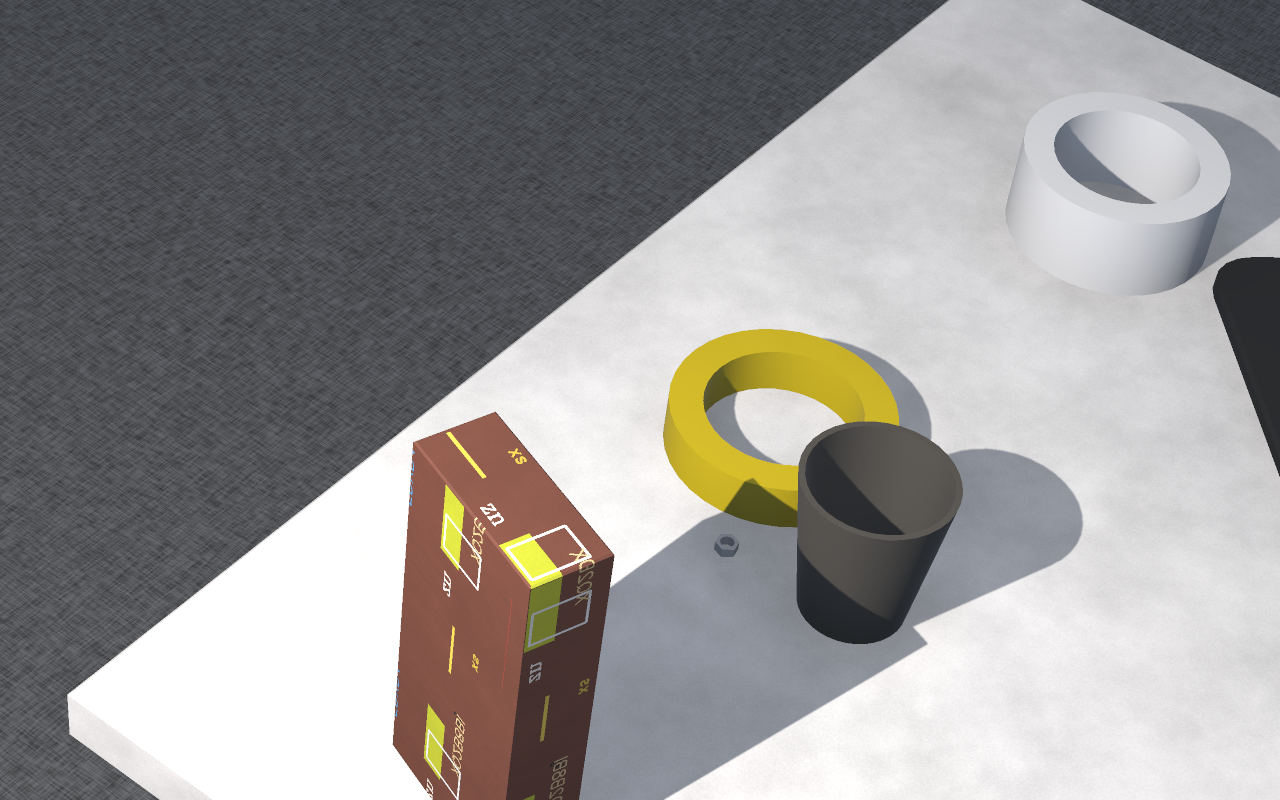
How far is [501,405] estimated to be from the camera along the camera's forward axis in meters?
1.285

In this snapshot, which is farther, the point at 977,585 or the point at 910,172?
the point at 910,172

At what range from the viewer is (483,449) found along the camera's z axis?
39.73 inches

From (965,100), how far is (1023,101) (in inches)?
1.30

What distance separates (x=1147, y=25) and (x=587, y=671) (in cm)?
218.1

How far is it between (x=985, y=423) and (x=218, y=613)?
38.3cm

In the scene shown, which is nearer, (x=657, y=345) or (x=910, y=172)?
(x=657, y=345)

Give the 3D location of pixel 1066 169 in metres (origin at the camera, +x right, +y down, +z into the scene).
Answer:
(0.226, -0.122, 1.444)

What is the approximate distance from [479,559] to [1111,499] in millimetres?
404

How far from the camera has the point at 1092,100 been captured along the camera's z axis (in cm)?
142.8

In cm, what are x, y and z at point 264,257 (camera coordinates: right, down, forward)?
(-36.0, -13.7, 261.4)

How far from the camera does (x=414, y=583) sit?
1.053 metres

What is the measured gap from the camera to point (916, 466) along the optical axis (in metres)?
1.191

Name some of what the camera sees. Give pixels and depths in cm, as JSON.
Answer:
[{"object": "nut", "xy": [728, 541], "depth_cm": 123.3}]

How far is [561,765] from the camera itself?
105.2cm

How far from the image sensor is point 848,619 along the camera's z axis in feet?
3.889

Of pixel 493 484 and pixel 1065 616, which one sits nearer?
pixel 493 484

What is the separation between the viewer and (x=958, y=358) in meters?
1.343
